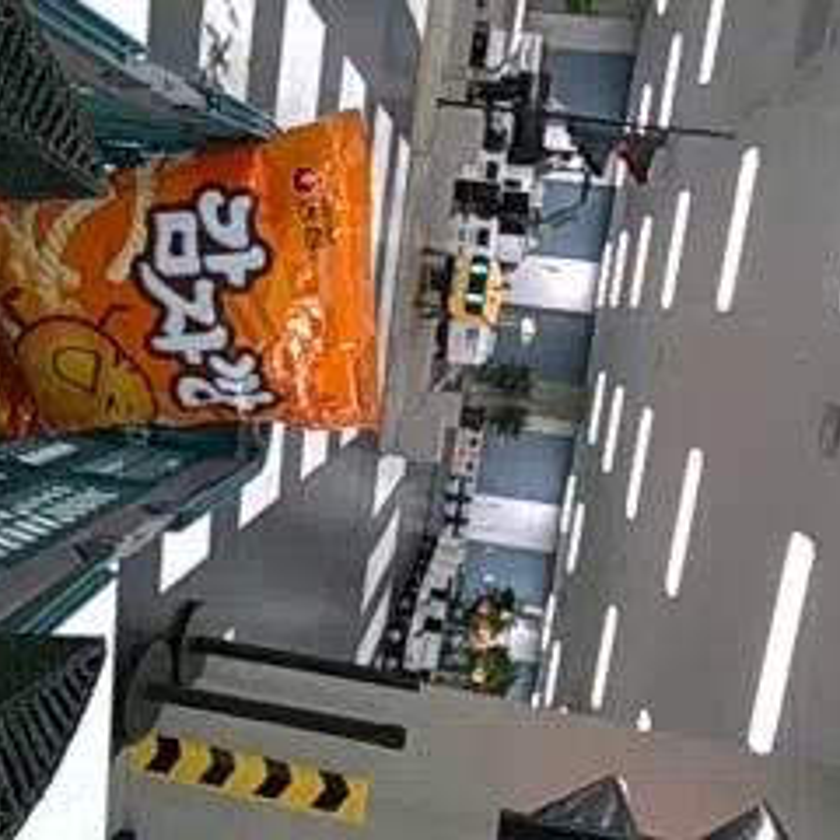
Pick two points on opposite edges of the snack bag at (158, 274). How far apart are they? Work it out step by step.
True span ≈ 13.2 cm
Edges: (149, 166), (172, 421)
Apparent span = sqrt((172 - 149)^2 + (421 - 166)^2) = 256 px
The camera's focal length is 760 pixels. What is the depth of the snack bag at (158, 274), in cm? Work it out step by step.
Depth = focal length * true span / apparent span = 760 * 13.2 / 256 = 39.2 cm
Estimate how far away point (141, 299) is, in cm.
37.9
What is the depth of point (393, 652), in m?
8.996
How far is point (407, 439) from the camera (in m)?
6.827
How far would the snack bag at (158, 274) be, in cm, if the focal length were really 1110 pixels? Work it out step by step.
Depth = focal length * true span / apparent span = 1110 * 13.2 / 256 = 57.2 cm
